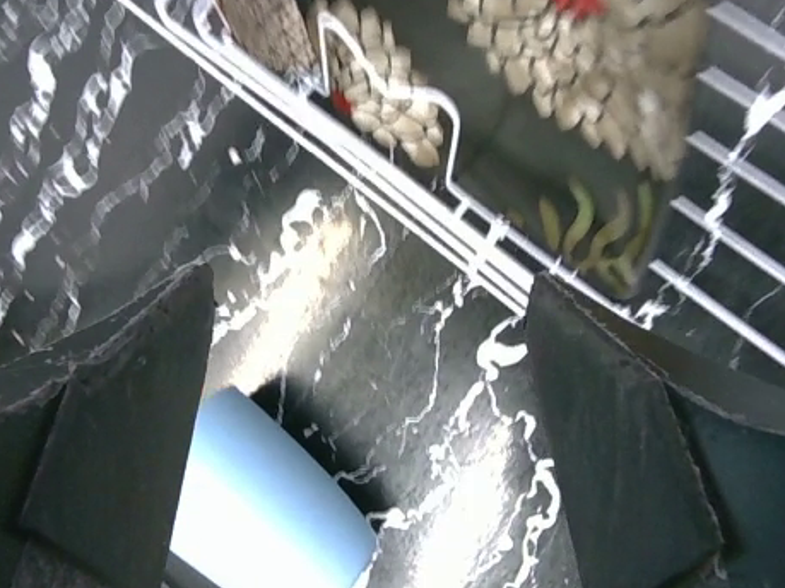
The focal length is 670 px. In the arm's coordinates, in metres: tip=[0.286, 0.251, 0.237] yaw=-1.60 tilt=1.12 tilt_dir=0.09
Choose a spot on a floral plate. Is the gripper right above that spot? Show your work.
Floral plate: at (501, 7)
Where the gripper would land: (471, 329)
Offset right in the image ≈ 0.031 m
Offset up in the image ≈ 0.105 m
Image right, in the arm's axes = (cos(yaw), sin(yaw)) = (cos(-1.60), sin(-1.60)) = (-0.029, -1.000)
Image up, in the arm's axes = (-sin(yaw), cos(yaw)) = (1.000, -0.029)
Move = offset right · image right + offset up · image up = 0.031 · (-0.029, -1.000) + 0.105 · (1.000, -0.029) = (0.104, -0.034) m
Target = tip + move = (0.286, 0.251) + (0.104, -0.034) = (0.390, 0.217) m
Distance to move = √(0.104² + (-0.034)²) = 0.109 m
Lined up (within 0.02 m)? 0.109 ≥ 0.02, so no
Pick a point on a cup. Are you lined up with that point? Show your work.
Cup: at (271, 510)
Where the gripper would land: (471, 329)
Offset right in the image ≈ -0.088 m
Offset up in the image ≈ -0.082 m
Image right, in the arm's axes = (cos(yaw), sin(yaw)) = (cos(-1.60), sin(-1.60)) = (-0.029, -1.000)
Image up, in the arm's axes = (-sin(yaw), cos(yaw)) = (1.000, -0.029)
Move = offset right · image right + offset up · image up = -0.088 · (-0.029, -1.000) + (-0.082) · (1.000, -0.029) = (-0.079, 0.090) m
Target = tip + move = (0.286, 0.251) + (-0.079, 0.090) = (0.207, 0.341) m
Distance to move = √((-0.079)² + 0.090²) = 0.120 m
Lined up (within 0.02 m)? 0.120 ≥ 0.02, so no
